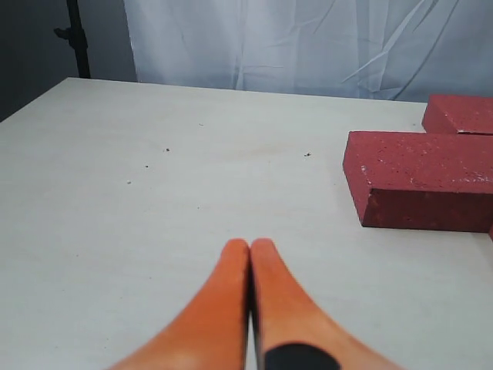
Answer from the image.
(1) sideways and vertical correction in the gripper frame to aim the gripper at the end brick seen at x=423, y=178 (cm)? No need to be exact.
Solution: right by 17 centimeters, down by 7 centimeters
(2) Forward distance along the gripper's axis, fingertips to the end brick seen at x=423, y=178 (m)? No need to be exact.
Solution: 0.25 meters
